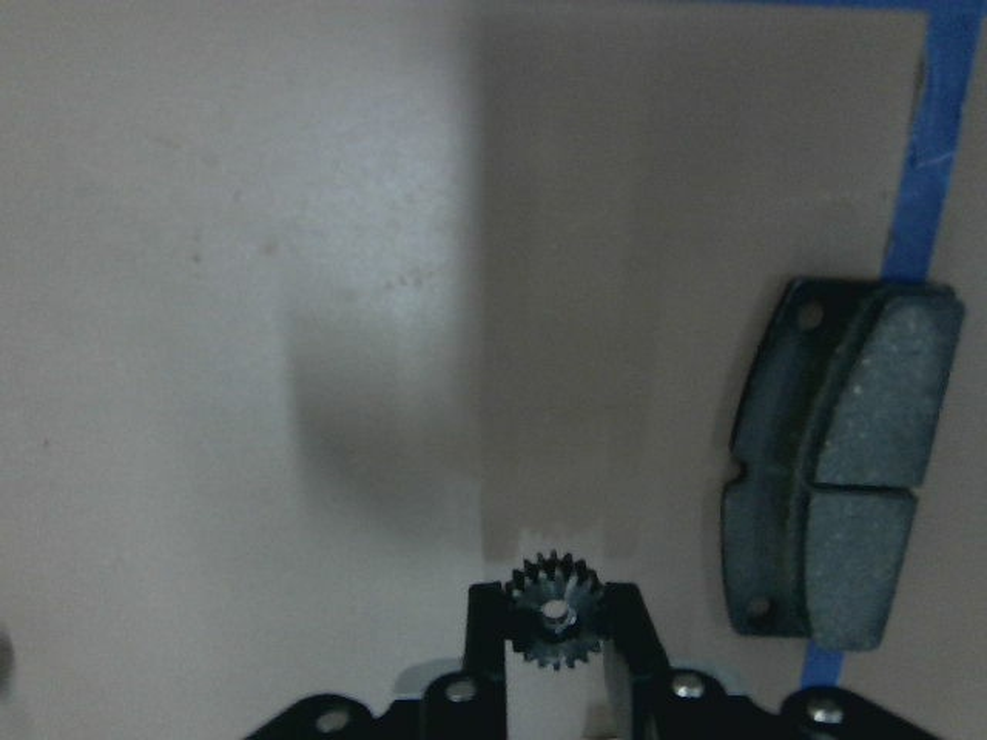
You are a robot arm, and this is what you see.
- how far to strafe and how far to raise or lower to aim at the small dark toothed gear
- 0 mm to the right / 12 mm up
